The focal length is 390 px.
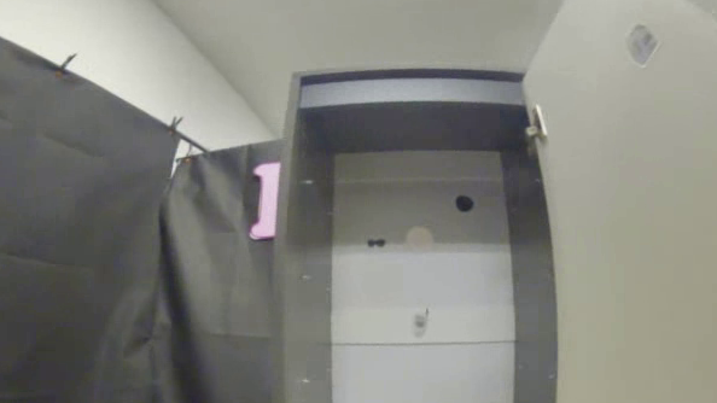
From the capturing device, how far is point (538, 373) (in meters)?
0.525

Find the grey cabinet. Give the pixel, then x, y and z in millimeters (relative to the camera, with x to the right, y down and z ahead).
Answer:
(419, 342), at (124, 316, 718)

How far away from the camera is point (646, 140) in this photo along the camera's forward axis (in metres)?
0.279

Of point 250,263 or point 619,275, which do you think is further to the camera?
point 250,263

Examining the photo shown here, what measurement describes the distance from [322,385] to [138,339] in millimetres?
776

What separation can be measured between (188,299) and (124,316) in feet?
0.761

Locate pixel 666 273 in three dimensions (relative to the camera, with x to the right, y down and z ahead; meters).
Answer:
(0.253, 0.046, 0.240)

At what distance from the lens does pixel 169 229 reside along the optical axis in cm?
132.2

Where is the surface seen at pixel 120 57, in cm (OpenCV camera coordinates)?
(-125.0, -100.0, 169.0)

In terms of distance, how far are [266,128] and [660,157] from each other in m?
3.156

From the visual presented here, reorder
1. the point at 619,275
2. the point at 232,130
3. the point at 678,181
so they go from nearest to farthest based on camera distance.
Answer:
1. the point at 678,181
2. the point at 619,275
3. the point at 232,130

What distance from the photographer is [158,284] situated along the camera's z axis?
1206mm

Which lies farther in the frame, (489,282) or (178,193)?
(178,193)

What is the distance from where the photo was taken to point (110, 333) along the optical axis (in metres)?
0.966

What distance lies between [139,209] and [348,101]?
1.024 metres

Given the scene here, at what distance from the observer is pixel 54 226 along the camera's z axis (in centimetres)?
91.2

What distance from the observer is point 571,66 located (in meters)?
0.421

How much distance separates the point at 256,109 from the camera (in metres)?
2.934
